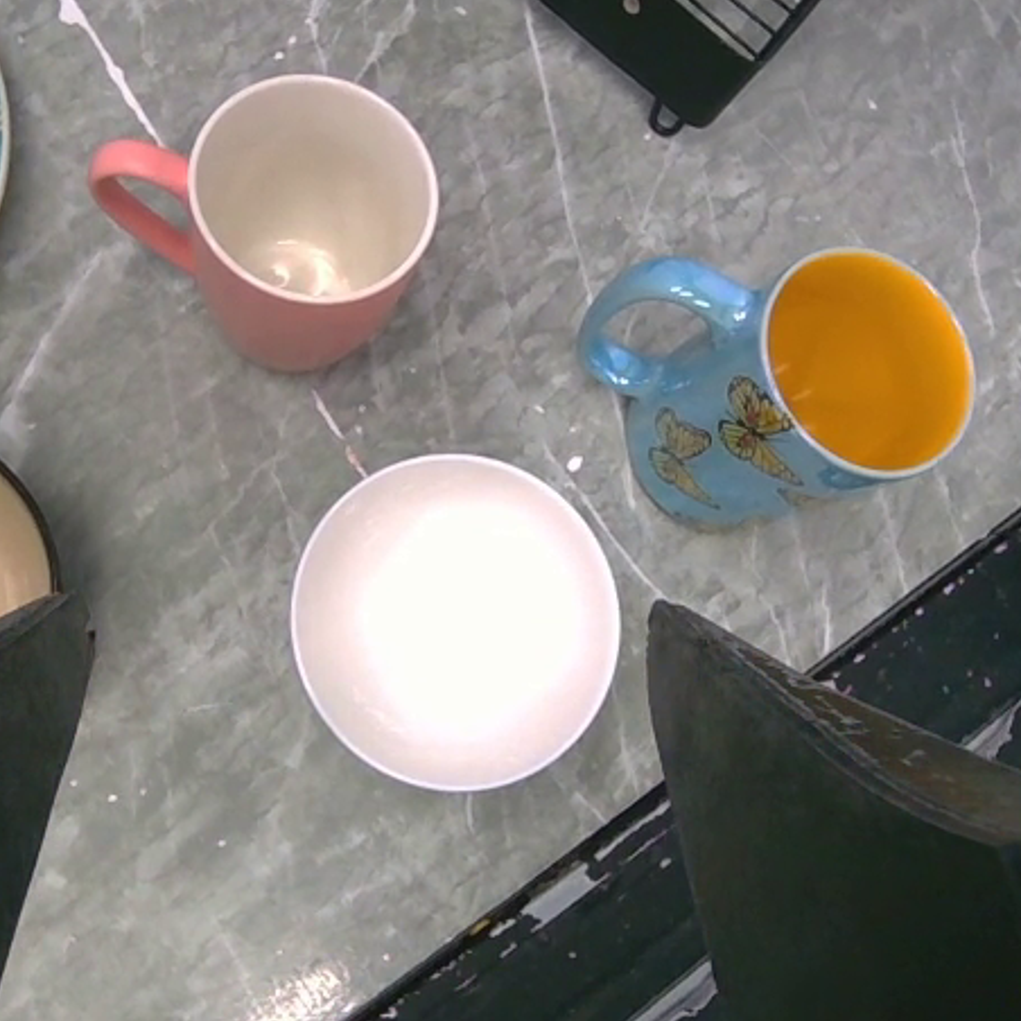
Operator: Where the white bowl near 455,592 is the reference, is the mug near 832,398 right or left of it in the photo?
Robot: Right
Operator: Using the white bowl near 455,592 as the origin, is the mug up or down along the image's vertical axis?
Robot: Up
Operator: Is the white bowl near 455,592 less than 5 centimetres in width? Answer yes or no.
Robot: No
